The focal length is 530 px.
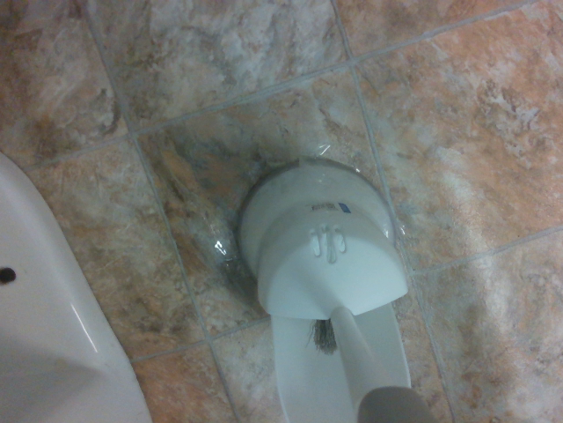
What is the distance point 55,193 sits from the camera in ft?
1.519

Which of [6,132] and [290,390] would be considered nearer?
[290,390]

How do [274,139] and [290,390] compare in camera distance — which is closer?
[290,390]

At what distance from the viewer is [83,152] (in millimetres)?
454

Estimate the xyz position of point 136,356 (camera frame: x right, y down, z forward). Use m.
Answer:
(-0.134, 0.138, 0.492)

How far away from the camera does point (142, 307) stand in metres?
0.483

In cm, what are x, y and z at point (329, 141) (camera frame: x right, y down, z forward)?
(3.9, -5.4, 45.2)

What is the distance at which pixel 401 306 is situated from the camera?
48.4 cm

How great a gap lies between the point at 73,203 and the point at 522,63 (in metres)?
0.392

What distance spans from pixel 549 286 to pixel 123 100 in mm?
404

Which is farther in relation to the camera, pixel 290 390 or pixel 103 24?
pixel 103 24

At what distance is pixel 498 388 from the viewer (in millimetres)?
497

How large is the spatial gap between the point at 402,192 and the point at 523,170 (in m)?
0.103

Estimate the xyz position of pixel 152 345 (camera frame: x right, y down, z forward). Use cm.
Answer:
(-11.9, 12.7, 48.9)

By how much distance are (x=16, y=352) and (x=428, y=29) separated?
44.1 cm

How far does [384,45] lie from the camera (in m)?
0.433

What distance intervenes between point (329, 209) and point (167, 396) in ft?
0.875

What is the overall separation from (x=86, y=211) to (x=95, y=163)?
1.72 inches

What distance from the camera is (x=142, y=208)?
0.466m

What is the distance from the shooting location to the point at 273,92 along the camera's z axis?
0.444 m

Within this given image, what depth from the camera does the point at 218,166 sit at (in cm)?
45.7
